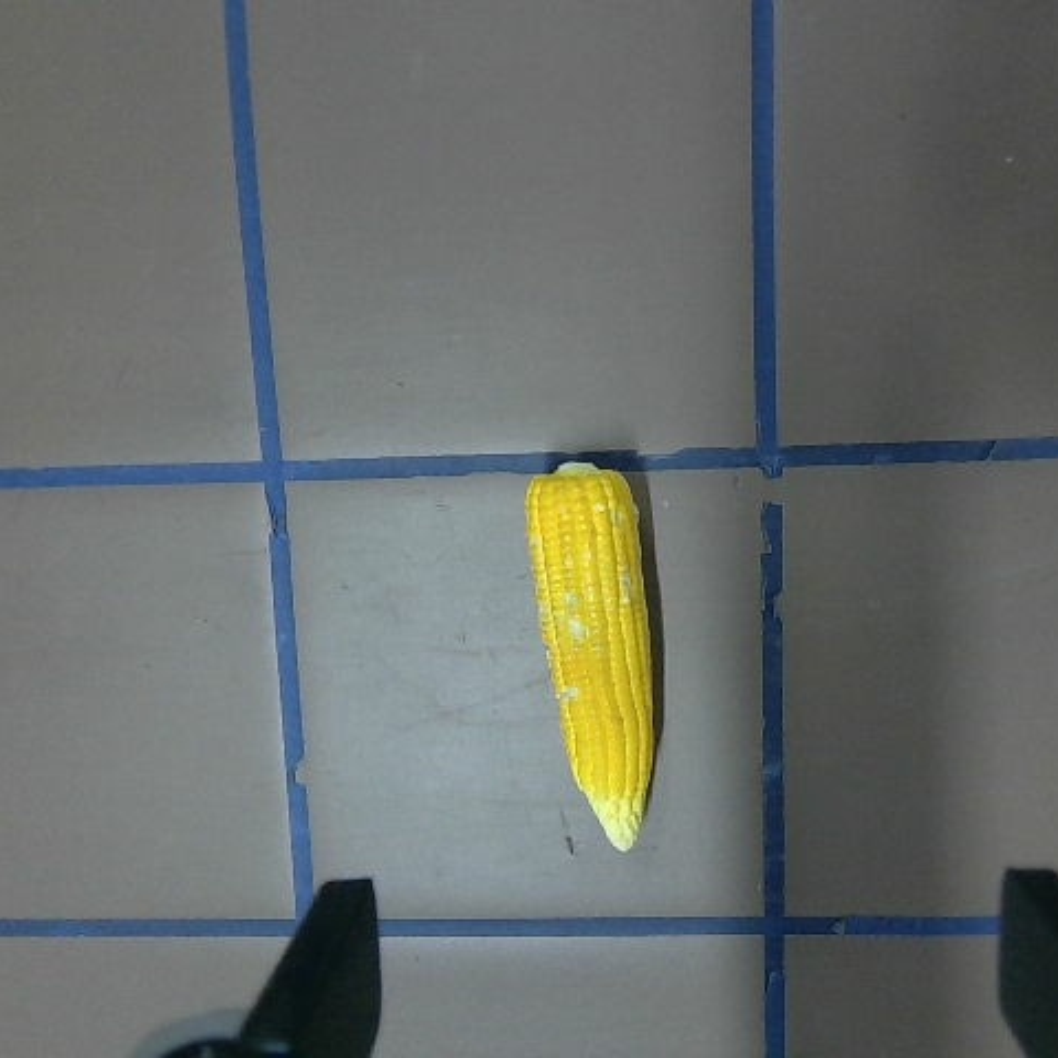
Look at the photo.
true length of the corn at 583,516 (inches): 7.1
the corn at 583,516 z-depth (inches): 17.6
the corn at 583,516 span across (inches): 1.8
